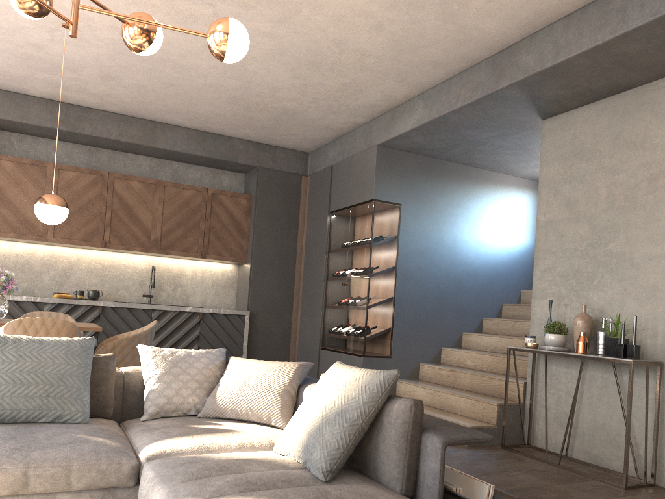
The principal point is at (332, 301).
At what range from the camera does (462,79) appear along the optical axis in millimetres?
4725

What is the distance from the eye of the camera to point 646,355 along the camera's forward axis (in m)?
3.91

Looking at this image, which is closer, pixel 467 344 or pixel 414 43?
pixel 414 43

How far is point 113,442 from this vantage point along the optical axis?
8.21 ft

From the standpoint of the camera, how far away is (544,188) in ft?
15.8

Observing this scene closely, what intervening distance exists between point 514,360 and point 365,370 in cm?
269

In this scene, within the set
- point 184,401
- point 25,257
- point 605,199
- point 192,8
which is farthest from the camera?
point 25,257

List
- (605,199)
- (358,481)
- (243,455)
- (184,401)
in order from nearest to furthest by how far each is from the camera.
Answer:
(358,481) < (243,455) < (184,401) < (605,199)

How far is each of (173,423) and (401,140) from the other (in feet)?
12.8

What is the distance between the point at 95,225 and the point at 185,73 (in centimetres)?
219

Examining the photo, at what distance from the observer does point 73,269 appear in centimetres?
665

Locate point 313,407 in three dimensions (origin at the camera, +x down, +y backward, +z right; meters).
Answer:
(0.43, -2.32, -0.08)

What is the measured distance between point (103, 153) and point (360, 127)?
10.0 ft

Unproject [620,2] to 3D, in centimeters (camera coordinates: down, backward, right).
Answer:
(-179, -343, 172)

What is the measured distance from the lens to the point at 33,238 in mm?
6153

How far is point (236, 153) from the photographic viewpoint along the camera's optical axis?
7.01 meters

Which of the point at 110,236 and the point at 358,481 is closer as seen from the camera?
the point at 358,481

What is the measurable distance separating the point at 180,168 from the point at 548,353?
16.5 feet

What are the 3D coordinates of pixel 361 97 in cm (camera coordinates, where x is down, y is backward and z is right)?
(-194, -544, 27)

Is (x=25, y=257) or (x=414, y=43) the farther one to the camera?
(x=25, y=257)

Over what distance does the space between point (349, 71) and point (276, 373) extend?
298cm

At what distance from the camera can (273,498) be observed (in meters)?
1.81

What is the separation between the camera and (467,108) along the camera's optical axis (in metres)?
4.74
